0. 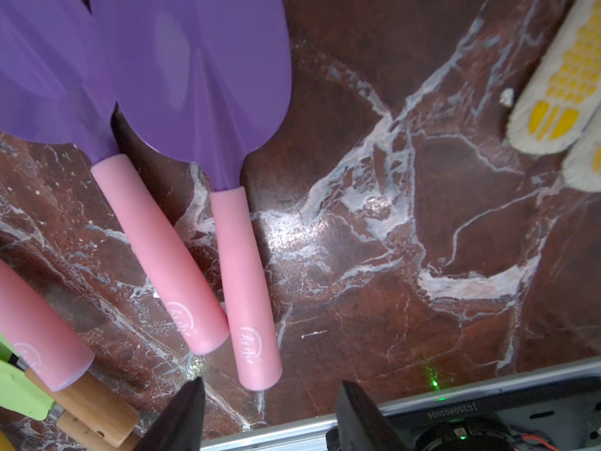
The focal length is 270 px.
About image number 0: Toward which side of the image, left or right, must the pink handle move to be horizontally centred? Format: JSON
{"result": "right"}
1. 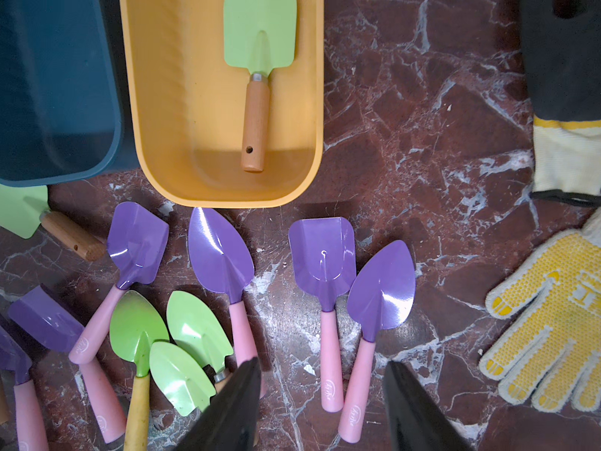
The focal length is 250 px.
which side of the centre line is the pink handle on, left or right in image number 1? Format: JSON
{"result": "left"}
